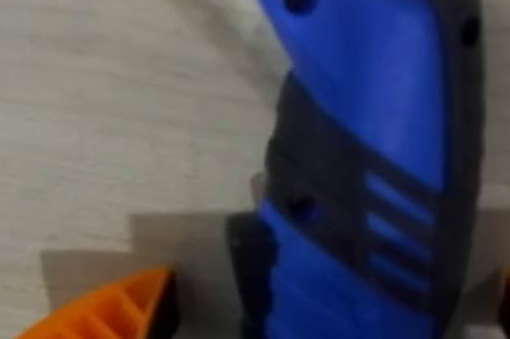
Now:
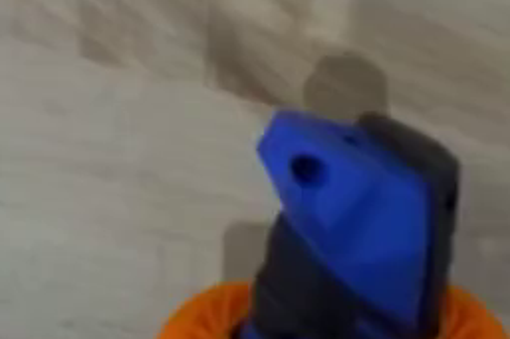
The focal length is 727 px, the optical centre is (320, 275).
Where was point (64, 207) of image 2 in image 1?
[30, 92]
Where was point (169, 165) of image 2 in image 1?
[152, 29]
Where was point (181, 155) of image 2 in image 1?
[165, 15]
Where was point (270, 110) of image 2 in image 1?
out of view
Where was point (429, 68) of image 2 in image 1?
out of view
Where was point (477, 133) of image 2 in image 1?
out of view
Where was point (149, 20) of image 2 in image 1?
out of view
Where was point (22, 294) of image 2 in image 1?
out of view
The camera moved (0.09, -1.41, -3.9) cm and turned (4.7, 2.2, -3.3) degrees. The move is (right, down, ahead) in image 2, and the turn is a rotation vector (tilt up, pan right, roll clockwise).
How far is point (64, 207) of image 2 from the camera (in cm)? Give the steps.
Same point in image 1: (30, 92)
Lens distortion: small
Without the rotation = (30, 92) rotated by (-4.7, -2.2, 3.3) degrees = (12, 135)
Parallax in y = 135 − 207 = -72 px
Pixels from centre = 135 − 275 = -140 px
Depth = (focal length × move down − pixels from centre × move ahead) / parallax = (727 × (-1.41) − (-140) × (-3.9)) / (-72) = (-1025.07 − 546) / (-72) = -1571.07 / (-72) = 21.8 cm
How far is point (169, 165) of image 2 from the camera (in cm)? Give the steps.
Same point in image 1: (152, 29)
Lens distortion: small
Without the rotation = (152, 29) rotated by (-4.7, -2.2, 3.3) degrees = (139, 82)
Parallax in y = 82 − 165 = -83 px
Pixels from centre = 82 − 275 = -193 px
Depth = (focal length × move down − pixels from centre × move ahead) / parallax = (727 × (-1.41) − (-193) × (-3.9)) / (-83) = (-1025.07 − 752.7) / (-83) = -1777.77 / (-83) = 21.4 cm
